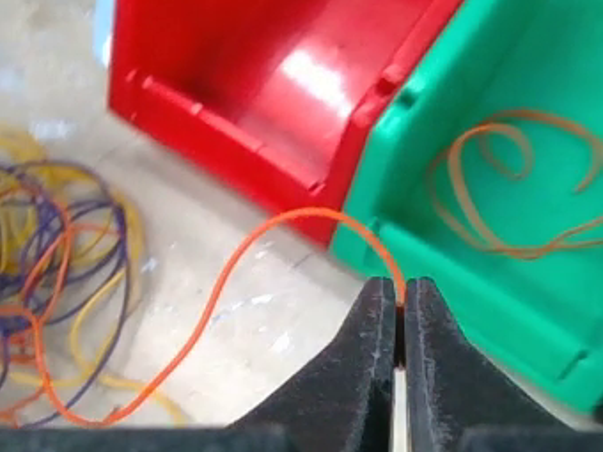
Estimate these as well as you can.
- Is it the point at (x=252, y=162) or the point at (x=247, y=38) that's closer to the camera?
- the point at (x=252, y=162)
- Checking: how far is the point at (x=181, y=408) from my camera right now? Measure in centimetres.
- 34 centimeters
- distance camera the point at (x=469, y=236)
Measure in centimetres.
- 33 centimeters
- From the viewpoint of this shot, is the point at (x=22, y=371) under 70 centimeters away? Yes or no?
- yes
